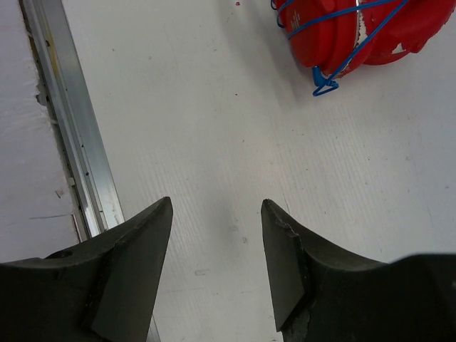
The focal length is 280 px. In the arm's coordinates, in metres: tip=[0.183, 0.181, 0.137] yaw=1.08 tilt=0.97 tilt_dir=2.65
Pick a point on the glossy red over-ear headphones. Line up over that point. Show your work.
Glossy red over-ear headphones: pixel (323, 44)
Going straight down, the gripper lands at: (219, 202)
Gap right in the image: about 0.077 m
Gap up in the image: about 0.119 m
Image right, in the arm's axes = (cos(yaw), sin(yaw)) = (cos(1.08), sin(1.08)) = (0.471, 0.882)
Image up, in the arm's axes = (-sin(yaw), cos(yaw)) = (-0.882, 0.471)
Move = gap right * image right + gap up * image up = 0.077 * (0.471, 0.882) + 0.119 * (-0.882, 0.471) = (-0.069, 0.124) m
Target = tip + move = (0.183, 0.181) + (-0.069, 0.124) = (0.114, 0.305) m
Length of the move = sqrt((-0.069)^2 + 0.124^2) = 0.142 m
Lined up before moving (within 0.02 m)? 0.142 >= 0.02, so no
